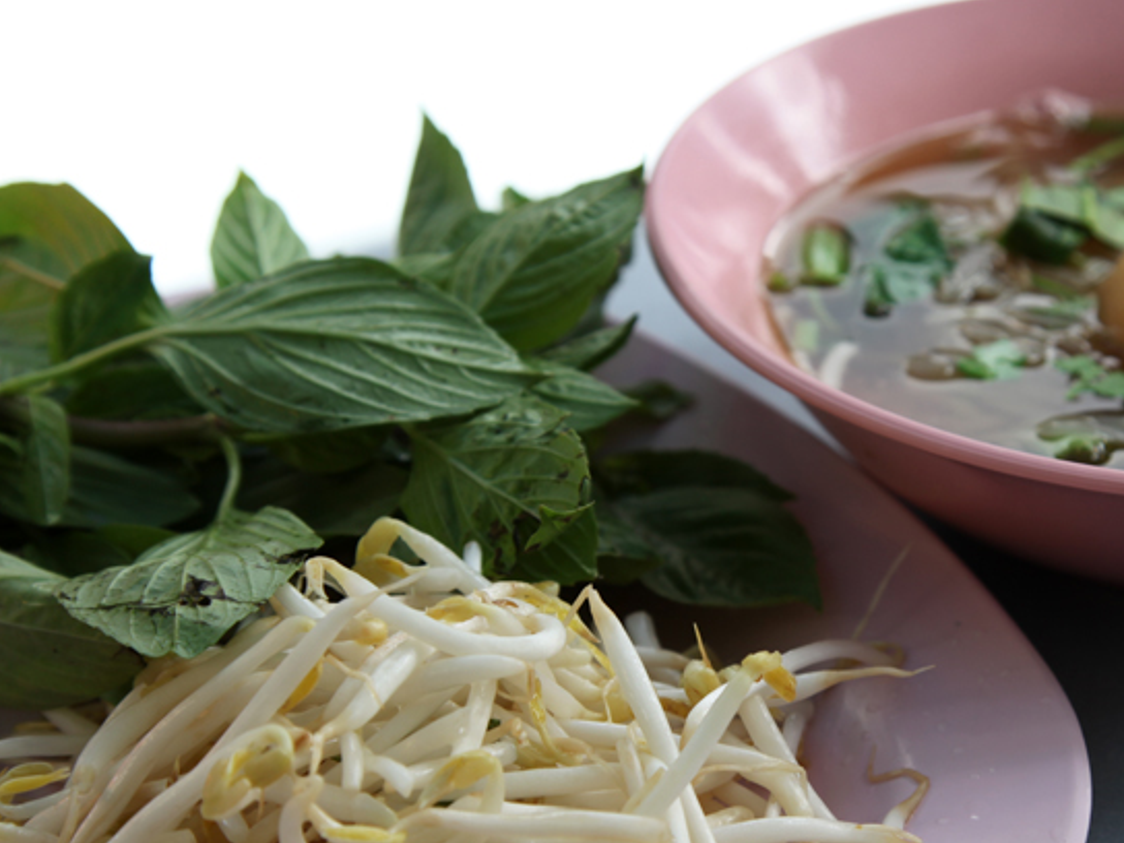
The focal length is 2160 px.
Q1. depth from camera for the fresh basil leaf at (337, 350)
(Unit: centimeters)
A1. 31.7 cm.

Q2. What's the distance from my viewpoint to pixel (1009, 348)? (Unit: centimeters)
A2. 35.7 cm.

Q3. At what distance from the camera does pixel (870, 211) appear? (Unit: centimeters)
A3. 39.4 cm.

